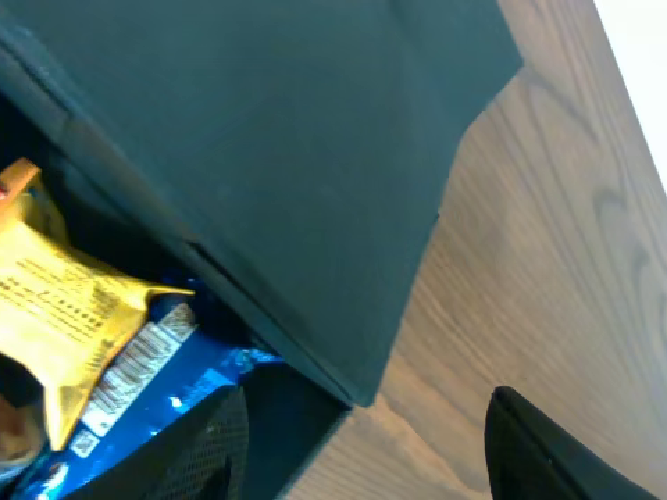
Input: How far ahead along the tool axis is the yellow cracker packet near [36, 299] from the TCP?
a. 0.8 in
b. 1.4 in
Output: b
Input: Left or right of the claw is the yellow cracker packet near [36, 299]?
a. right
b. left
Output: b
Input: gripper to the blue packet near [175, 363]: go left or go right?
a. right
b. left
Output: b
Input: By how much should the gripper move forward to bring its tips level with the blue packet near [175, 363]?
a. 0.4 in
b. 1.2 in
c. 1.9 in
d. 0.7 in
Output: c
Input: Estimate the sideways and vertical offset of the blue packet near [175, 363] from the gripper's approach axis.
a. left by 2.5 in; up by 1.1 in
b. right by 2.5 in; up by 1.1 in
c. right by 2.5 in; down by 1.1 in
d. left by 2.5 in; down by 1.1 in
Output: d
